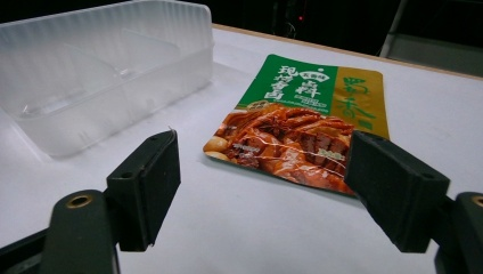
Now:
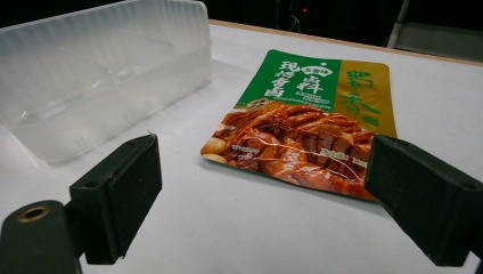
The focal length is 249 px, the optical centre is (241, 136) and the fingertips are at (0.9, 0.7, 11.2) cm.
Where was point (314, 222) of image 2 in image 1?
[312, 217]
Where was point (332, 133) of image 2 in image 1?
[328, 134]
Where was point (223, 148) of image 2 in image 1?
[225, 147]
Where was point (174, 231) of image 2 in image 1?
[178, 223]
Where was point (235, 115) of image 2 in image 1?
[236, 116]
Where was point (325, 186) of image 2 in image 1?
[322, 184]
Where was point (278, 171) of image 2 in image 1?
[278, 169]
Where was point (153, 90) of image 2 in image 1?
[156, 89]
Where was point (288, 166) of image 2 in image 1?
[288, 164]
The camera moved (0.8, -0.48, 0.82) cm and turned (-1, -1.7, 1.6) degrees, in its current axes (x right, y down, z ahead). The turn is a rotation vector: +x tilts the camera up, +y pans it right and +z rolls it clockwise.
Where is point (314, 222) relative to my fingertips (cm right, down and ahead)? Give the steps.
In image 1: (312, 217)
Lens distortion: small
Without the rotation = (312, 217) rotated by (1, 1.7, -1.6) degrees = (322, 211)
Disparity in y = 211 - 222 = -11 px
Pixels from centre = 211 - 136 = 75 px
Depth = (focal length * move down - pixels from centre * move ahead) / disparity = (249 * (-0.48) - 75 * 0.82) / (-11) = (-119.52 - 61.5) / (-11) = -181.02 / (-11) = 16.5 cm
Right of the camera = (x - centre x) * depth / focal length = (314 - 241) * 16.5 / 249 = 4.8 cm
Down from the camera = (y - centre y) * depth / focal length = (222 - 136) * 16.5 / 249 = 5.7 cm
From the fingertips = (right, down, depth) - fingertips = (4.8, 5.7, 16.5) - (0.9, 0.7, 11.2) = (3.9, 5.0, 5.3) cm
If I closed now, would that point be between the fingertips? no
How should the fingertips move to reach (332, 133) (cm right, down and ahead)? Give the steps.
In image 1: (328, 134)
Lens distortion: small
Without the rotation = (328, 134) rotated by (1, 1.7, -1.6) degrees = (336, 127)
Disparity in y = 127 - 133 = -6 px, too small to triangulate
Estimated depth ~ 22.2 cm
Right of the camera = (x - centre x) * depth / focal length = (332 - 241) * 22.2 / 249 = 8.1 cm
Down from the camera = (y - centre y) * depth / focal length = (133 - 136) * 22.2 / 249 = -0.3 cm
From the fingertips = (right, down, depth) - fingertips = (8.1, -0.3, 22.2) - (0.9, 0.7, 11.2) = (7.2, -1.0, 11.0) cm
If I closed now, would that point be between the fingertips? no
